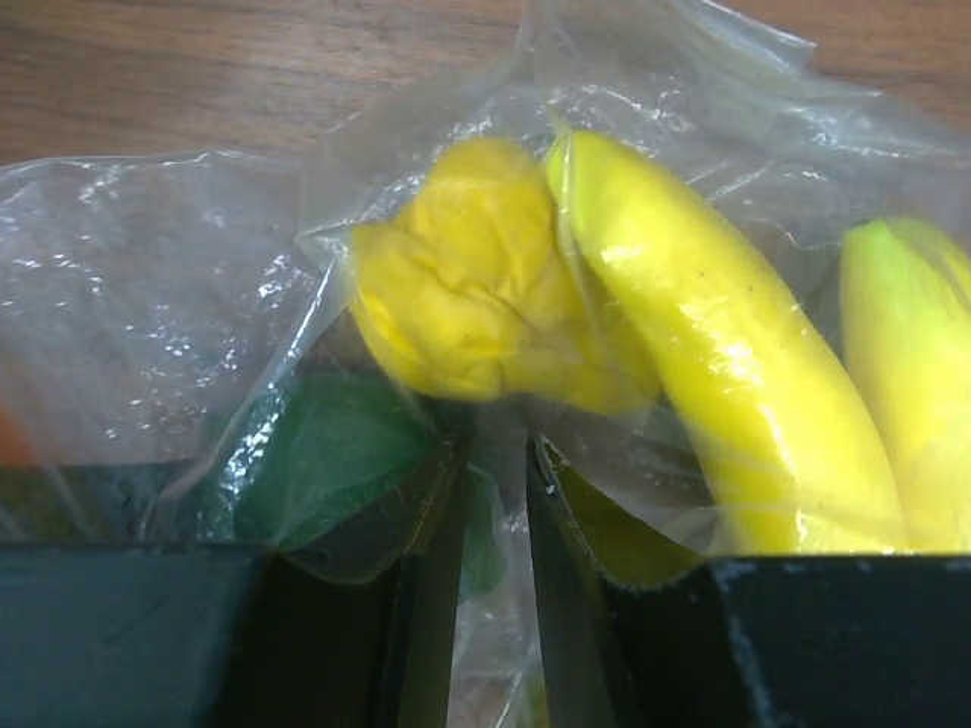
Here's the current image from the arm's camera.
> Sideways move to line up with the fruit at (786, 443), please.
right: 0.055 meters
